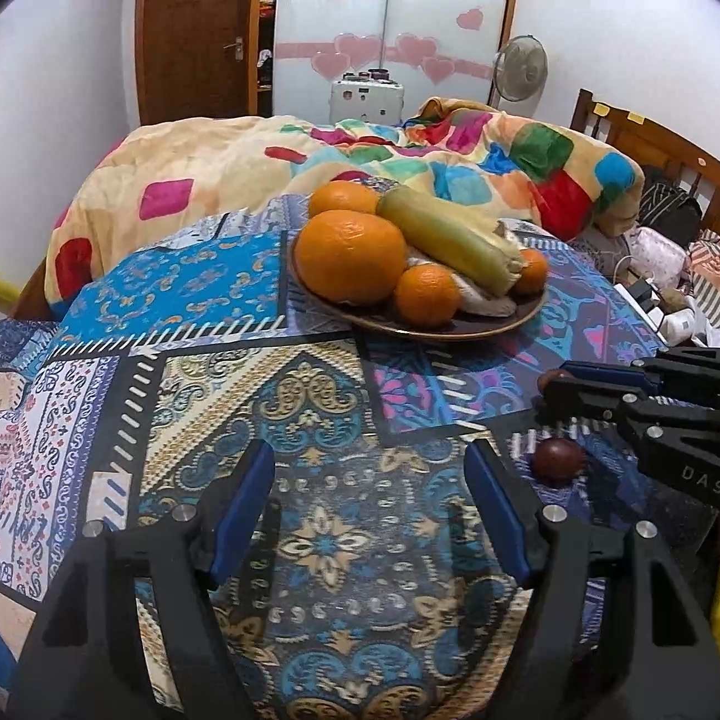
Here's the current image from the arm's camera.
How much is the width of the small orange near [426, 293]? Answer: Around 36 mm.
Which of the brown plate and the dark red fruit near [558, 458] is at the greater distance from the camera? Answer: The brown plate.
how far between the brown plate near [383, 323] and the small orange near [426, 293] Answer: Around 31 mm.
